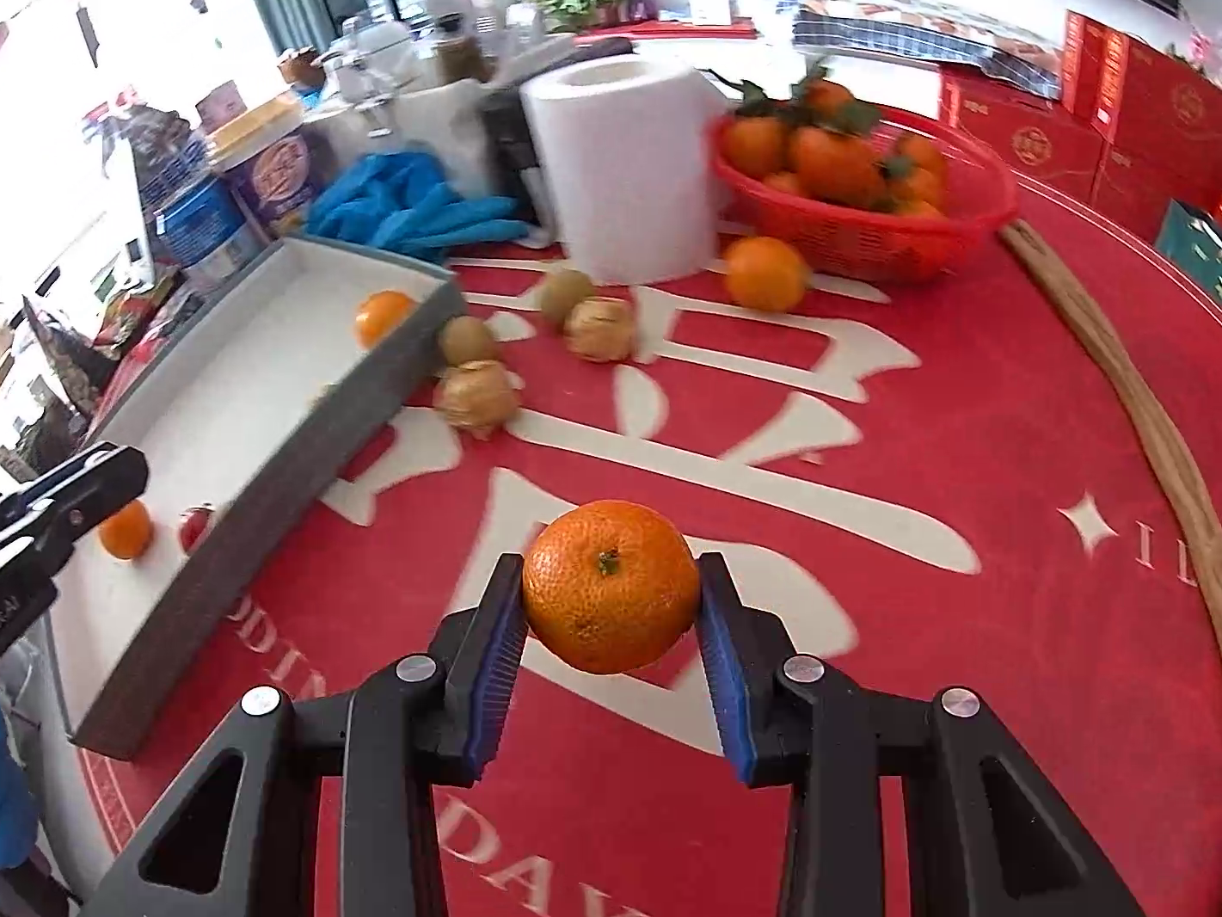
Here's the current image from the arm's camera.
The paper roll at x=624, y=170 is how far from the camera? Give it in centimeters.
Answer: 20.6 centimeters from the camera.
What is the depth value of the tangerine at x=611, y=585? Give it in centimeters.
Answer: 9.0 centimeters from the camera.
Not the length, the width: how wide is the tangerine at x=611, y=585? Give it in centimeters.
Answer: That'd be about 3.3 centimeters.
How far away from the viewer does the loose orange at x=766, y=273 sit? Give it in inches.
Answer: It's 8.0 inches away.
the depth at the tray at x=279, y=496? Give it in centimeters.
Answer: Maybe 18.2 centimeters.
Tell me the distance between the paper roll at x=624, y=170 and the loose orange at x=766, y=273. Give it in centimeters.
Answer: About 7.4 centimeters apart.
